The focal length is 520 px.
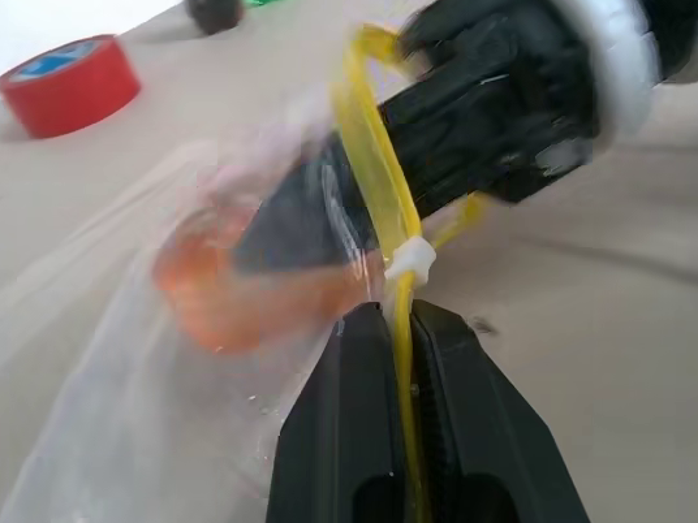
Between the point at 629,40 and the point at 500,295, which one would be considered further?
the point at 500,295

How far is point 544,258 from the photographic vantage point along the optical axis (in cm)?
17.4

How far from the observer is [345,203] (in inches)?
5.14

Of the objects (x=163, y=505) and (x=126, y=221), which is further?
(x=126, y=221)

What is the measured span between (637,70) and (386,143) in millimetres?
59

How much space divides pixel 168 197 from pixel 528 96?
221 millimetres

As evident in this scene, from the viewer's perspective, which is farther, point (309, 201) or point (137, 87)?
point (137, 87)

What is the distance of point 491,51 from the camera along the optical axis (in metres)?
0.117

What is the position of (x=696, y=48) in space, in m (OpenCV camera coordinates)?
(0.088, -0.054, 0.131)

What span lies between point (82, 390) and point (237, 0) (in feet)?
1.551

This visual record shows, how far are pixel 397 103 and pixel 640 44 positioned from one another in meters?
0.054

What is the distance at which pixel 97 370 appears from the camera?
19.0cm

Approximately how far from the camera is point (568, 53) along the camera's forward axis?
0.380 ft

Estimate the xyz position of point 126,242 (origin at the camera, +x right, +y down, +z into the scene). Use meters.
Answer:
(-0.114, -0.010, 0.263)

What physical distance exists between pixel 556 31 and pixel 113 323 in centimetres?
18.8

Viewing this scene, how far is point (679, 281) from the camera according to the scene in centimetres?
15.4

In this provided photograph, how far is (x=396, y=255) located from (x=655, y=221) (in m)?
0.125

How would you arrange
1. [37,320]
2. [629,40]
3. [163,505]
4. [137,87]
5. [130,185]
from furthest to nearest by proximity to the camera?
[137,87] → [130,185] → [37,320] → [163,505] → [629,40]

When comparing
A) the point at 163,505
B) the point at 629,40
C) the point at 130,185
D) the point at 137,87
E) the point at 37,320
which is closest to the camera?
the point at 629,40

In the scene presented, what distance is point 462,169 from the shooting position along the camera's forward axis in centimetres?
12.7

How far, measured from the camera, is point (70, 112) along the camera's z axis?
0.427 meters

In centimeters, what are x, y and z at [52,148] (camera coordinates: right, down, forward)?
(-24.0, -9.1, 41.1)

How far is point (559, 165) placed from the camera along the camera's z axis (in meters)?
0.144
